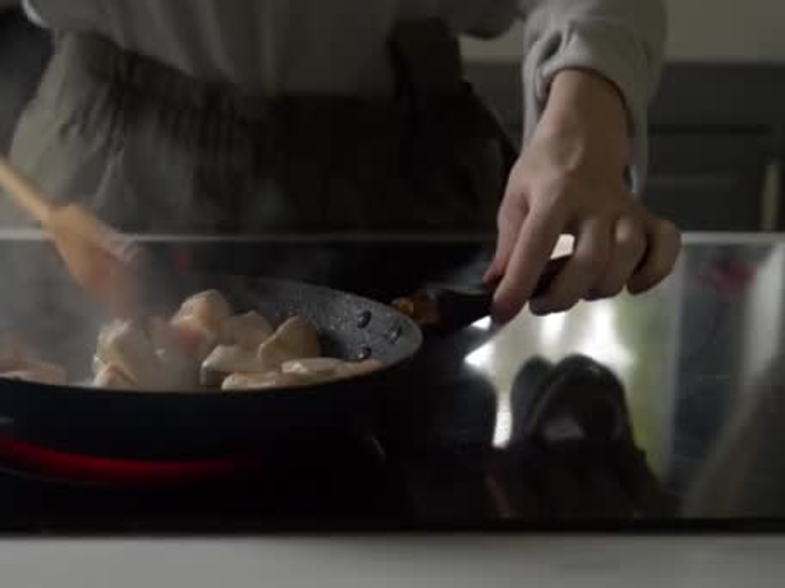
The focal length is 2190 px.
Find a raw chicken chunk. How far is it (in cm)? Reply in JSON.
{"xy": [131, 353], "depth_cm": 119.5}
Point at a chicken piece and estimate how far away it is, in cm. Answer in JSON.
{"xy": [262, 380], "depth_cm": 116.9}
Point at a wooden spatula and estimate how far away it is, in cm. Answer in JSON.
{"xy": [76, 239], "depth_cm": 131.4}
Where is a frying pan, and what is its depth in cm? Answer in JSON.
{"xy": [200, 410], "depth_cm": 109.3}
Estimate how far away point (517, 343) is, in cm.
139.9
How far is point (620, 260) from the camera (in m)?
1.33
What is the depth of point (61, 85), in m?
1.71
